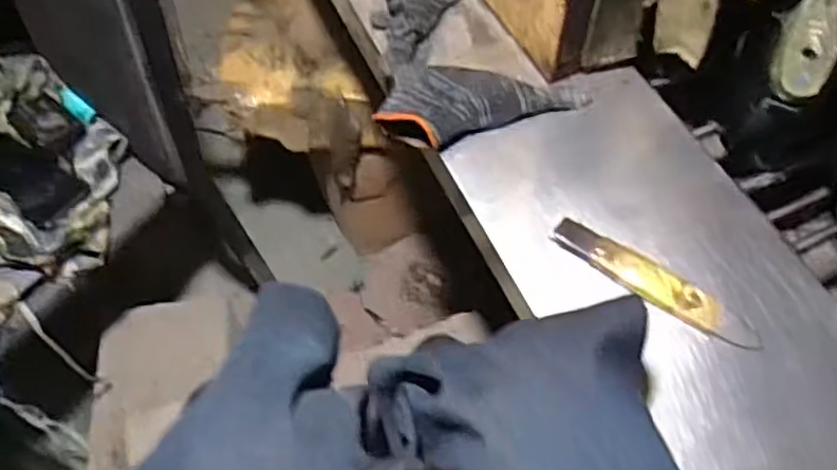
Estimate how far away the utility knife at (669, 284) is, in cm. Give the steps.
Opposite edges: (557, 225), (760, 348)
Real size across the view: about 18.1 cm
Size in the image = sqrt((760 - 557)^2 + (348 - 225)^2) = 237 px
Focal length: about 700 px
Distance = focal length * real size / size in the image = 700 * 18.1 / 237 = 53.5 cm
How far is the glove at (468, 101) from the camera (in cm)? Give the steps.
Opposite edges: (393, 76), (588, 104)
Real size across the view: about 17.5 cm
Size in the image = sqrt((588 - 393)^2 + (104 - 76)^2) = 197 px
Distance = focal length * real size / size in the image = 700 * 17.5 / 197 = 62.2 cm
